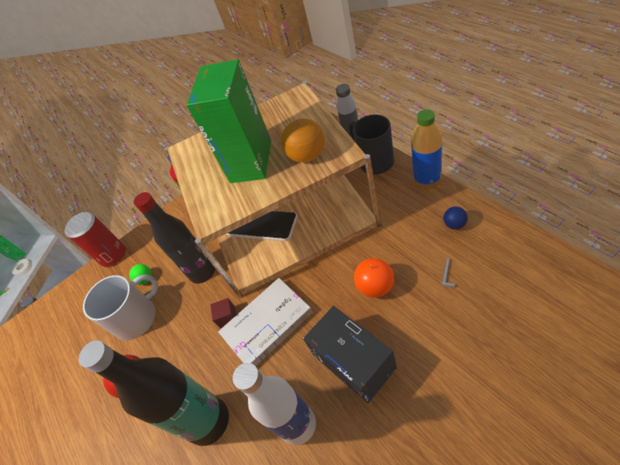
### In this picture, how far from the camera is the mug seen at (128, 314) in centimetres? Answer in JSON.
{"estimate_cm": 78.2}

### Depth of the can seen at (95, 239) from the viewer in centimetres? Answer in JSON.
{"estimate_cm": 88.6}

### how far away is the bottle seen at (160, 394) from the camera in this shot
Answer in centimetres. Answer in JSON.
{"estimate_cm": 53.3}

